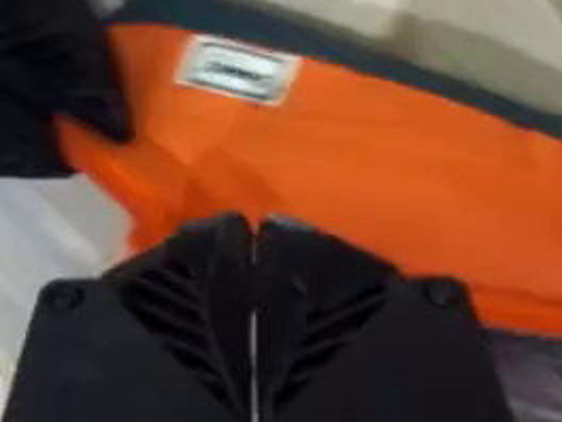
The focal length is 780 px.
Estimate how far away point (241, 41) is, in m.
0.275
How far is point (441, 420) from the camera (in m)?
0.115
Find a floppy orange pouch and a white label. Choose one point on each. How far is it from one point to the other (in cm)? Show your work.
Floppy orange pouch: at (296, 126), depth ≈ 25.6 cm
White label: at (235, 71), depth ≈ 26.7 cm
Difference in the image plane ≈ 2.8 cm
Depth difference = 26.7 − 25.6 = 1.1 cm
Straight-line distance = √(difference in the image plane² + depth difference²) = √(2.8² + 1.1²) = 3.0 cm
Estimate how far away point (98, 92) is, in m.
0.233
